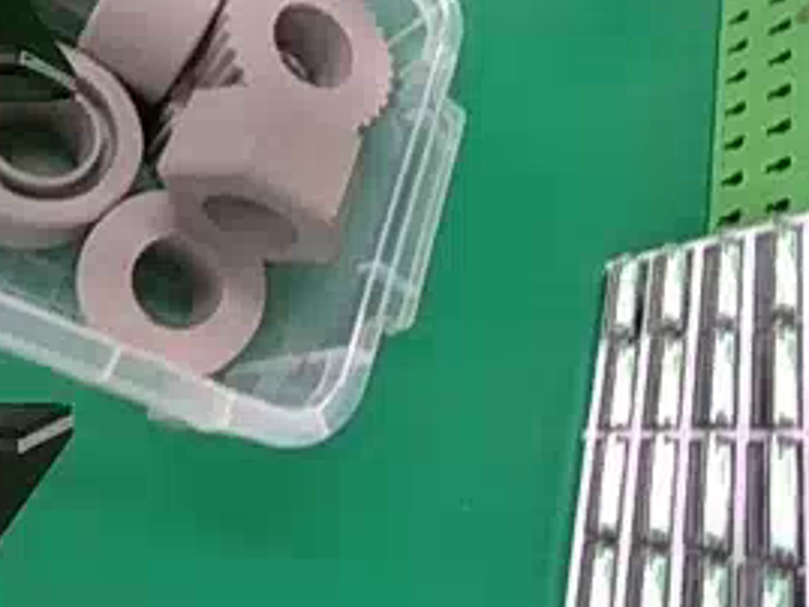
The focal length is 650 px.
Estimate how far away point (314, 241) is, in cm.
32.1
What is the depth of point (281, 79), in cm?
34.0
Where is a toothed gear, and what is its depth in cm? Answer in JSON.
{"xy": [296, 37], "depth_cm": 39.0}
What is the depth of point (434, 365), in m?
0.487
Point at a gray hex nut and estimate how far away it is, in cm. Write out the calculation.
Position in the image: (257, 166)
Edges: (169, 146), (347, 201)
Size in the image = sqrt((347 - 169)^2 + (201 - 146)^2) = 186 px
Physical size: about 8.6 cm
Depth = focal length * physical size / size in the image = 650 * 8.6 / 186 = 30.1 cm
